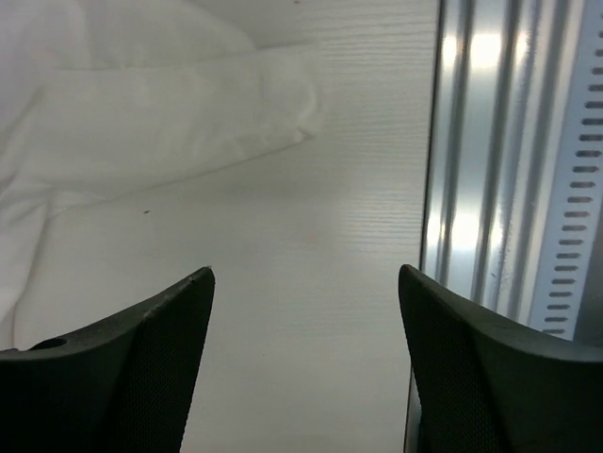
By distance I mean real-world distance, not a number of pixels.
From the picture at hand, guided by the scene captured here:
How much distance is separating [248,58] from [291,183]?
88 millimetres

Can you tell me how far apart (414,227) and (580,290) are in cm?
14.4

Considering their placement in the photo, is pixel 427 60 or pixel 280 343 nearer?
pixel 427 60

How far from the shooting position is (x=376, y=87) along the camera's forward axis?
0.250m

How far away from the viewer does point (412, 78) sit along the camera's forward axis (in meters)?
0.248

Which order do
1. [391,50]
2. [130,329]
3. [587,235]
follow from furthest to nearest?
[587,235]
[391,50]
[130,329]

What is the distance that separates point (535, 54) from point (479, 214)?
112 millimetres

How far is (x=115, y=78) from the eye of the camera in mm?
249

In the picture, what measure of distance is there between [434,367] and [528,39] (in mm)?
238

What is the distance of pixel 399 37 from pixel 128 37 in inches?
7.03

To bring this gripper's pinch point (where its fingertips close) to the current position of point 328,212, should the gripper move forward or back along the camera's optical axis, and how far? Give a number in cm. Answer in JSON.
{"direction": "forward", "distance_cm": 12.4}

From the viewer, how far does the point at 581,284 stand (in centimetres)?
28.5

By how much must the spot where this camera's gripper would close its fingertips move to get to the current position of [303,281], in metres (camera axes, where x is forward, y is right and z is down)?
(0.139, -0.001, 0.023)

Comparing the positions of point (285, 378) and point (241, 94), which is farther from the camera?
point (285, 378)

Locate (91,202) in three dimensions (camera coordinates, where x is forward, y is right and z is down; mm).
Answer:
(272, -160, -19)

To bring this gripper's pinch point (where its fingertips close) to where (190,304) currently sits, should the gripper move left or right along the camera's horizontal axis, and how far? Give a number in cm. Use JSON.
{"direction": "left", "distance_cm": 3.6}

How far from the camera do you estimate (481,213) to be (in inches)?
10.67

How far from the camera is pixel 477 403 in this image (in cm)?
7.9

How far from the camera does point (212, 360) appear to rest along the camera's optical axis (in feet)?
1.012

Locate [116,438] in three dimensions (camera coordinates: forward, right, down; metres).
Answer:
(0.076, -0.040, 0.044)

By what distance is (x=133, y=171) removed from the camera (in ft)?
0.872

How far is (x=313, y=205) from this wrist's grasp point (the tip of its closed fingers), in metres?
0.128

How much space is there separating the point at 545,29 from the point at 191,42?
0.762 ft

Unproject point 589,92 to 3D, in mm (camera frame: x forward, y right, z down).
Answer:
(248, 192, -92)

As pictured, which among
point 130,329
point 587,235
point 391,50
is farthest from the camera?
point 587,235

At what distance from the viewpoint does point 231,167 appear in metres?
0.265

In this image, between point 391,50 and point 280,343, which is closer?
point 391,50
